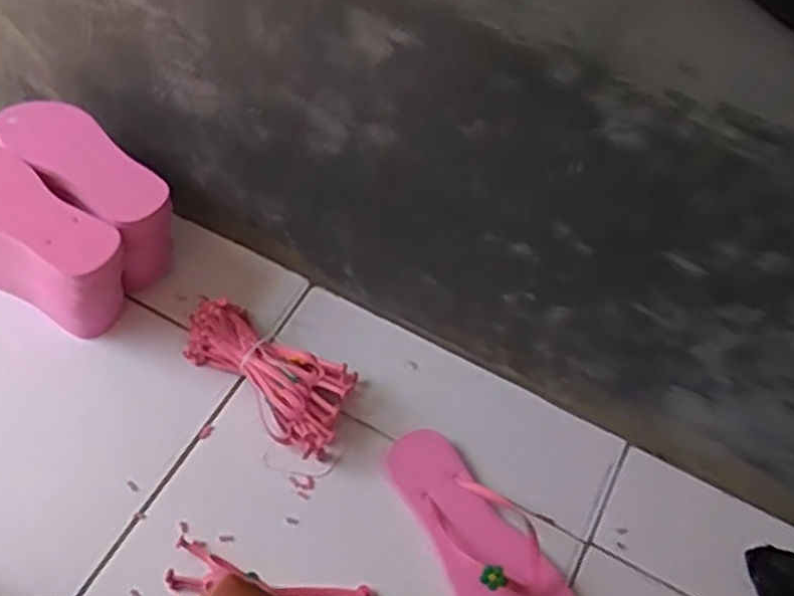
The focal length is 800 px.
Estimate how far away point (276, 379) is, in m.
0.86
